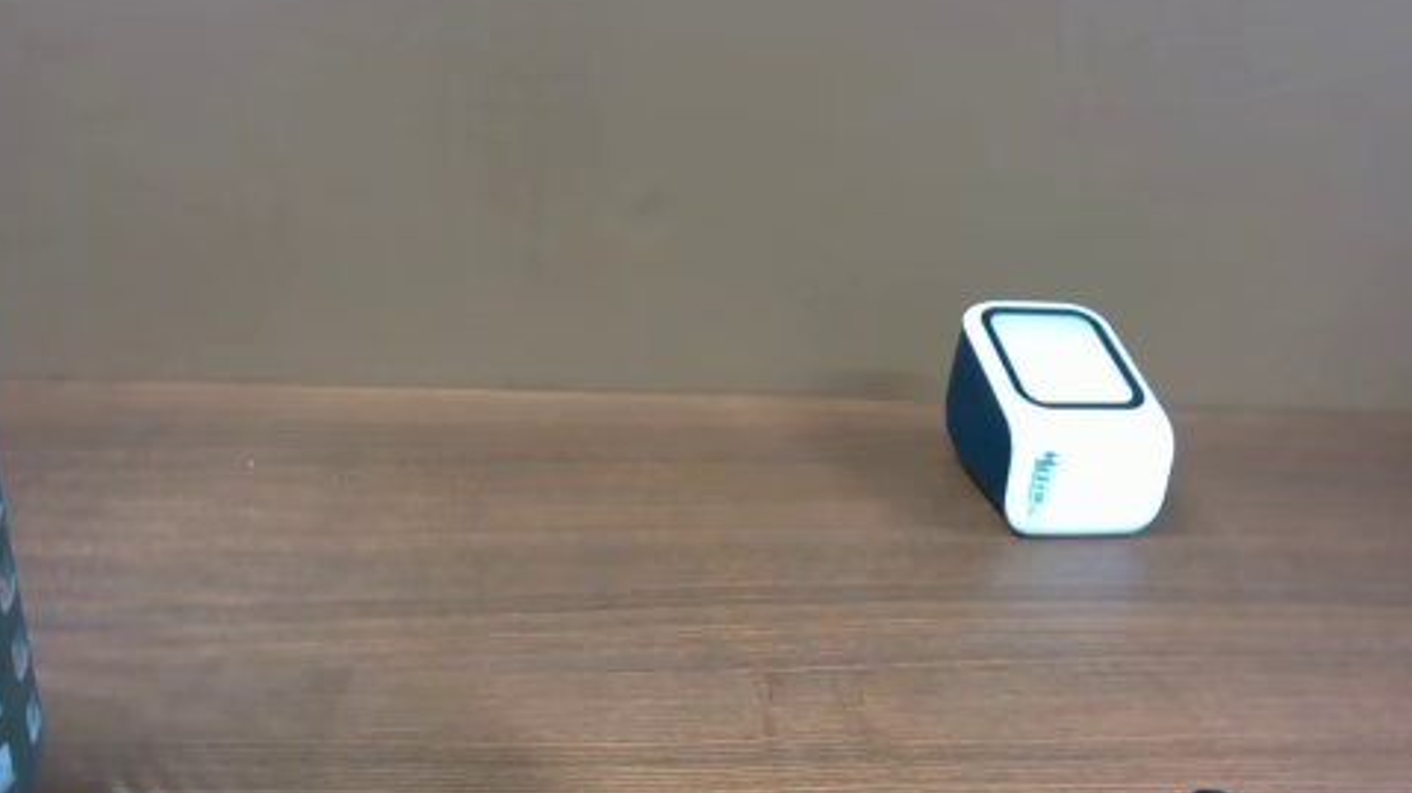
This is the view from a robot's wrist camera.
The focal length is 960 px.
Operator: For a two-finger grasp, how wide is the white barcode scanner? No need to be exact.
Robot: Probably around 4 inches.
